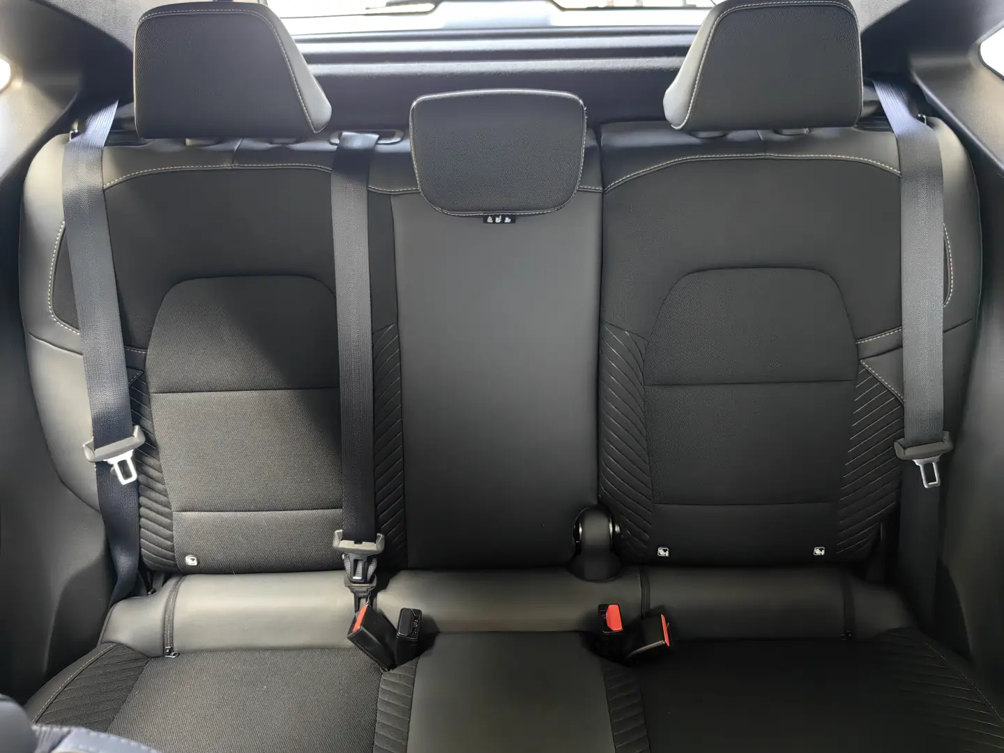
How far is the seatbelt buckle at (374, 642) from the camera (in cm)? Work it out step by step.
Endpoints: (351, 625), (396, 666)
Actual span: about 8.1 cm
Span in the image = sqrt((396 - 351)^2 + (666 - 625)^2) = 61 px
Focal length: about 780 px
Distance = focal length * actual span / span in the image = 780 * 8.1 / 61 = 103.6 cm
